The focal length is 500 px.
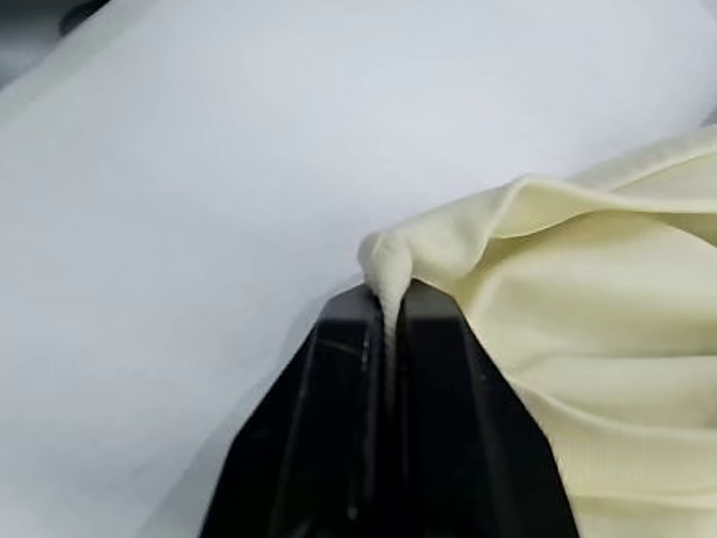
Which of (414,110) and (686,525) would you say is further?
(414,110)

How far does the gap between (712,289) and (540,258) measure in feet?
0.118

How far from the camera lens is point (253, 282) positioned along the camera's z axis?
102 mm

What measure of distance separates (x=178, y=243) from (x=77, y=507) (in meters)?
0.048

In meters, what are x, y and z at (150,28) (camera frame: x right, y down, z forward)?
(-0.048, -0.055, 0.118)

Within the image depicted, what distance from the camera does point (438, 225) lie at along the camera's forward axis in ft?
0.330

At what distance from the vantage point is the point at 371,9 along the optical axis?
0.134 meters

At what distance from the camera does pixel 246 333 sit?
3.88 inches

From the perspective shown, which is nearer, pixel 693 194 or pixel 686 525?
pixel 686 525

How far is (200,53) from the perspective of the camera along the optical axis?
11.8cm

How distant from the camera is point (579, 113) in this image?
0.130m

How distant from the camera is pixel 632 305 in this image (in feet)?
0.313

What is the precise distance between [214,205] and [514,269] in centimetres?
6.3

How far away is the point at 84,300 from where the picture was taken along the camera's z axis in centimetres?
9.6

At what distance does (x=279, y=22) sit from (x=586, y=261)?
0.094 m

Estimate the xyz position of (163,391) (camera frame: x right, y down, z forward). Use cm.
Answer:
(-3.5, 2.2, 9.3)

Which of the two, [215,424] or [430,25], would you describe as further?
[430,25]

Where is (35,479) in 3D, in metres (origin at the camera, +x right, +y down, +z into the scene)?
(-0.052, 0.034, 0.085)

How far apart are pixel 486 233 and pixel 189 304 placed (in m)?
0.060

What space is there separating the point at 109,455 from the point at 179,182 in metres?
0.053

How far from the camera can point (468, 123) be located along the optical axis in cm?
12.4
